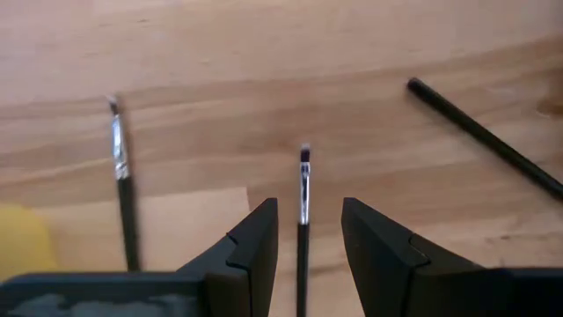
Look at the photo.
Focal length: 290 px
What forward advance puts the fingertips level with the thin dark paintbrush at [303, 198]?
Estimated 3.5 centimeters.
